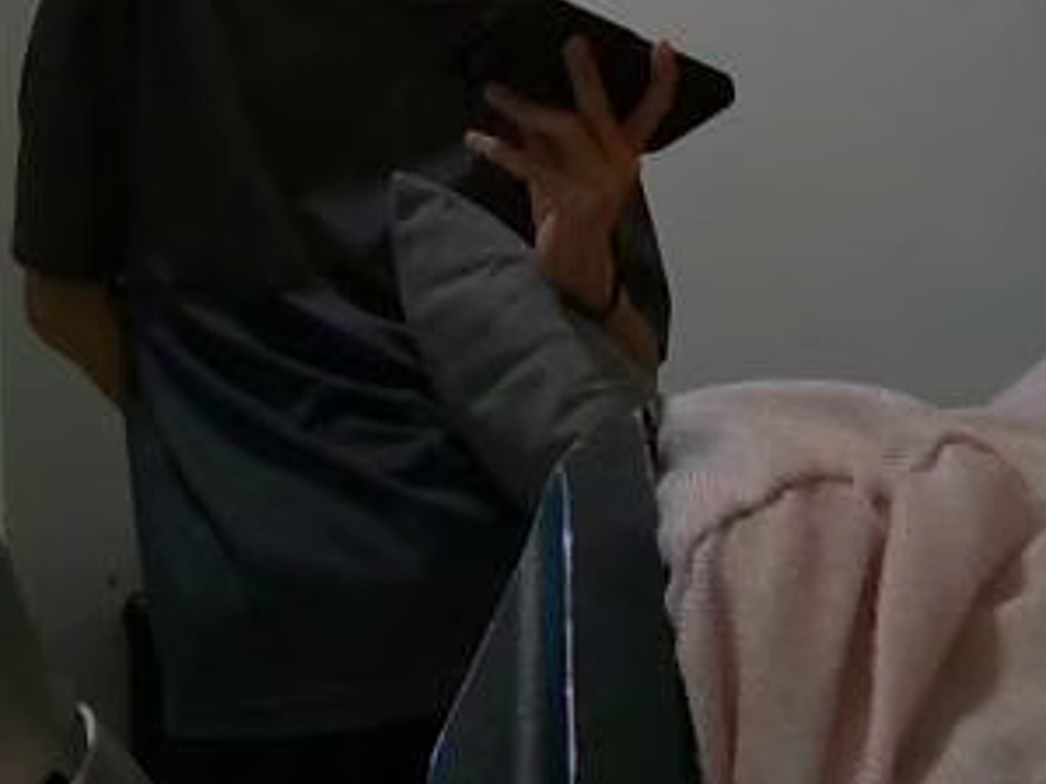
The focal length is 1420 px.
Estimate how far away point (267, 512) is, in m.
0.922
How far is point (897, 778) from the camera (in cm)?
7.2
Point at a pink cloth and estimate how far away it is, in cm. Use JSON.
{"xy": [932, 607], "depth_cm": 7.8}
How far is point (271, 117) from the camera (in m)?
0.924
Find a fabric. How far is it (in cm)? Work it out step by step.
Location: (526, 372)
Edges: (432, 375), (539, 275)
Apparent size = √((539 − 432)² + (375 − 275)²) = 146 px
Physical size ≈ 9.3 cm
Depth = focal length × physical size ÷ apparent size = 1420 × 9.3 ÷ 146 = 90.5 cm
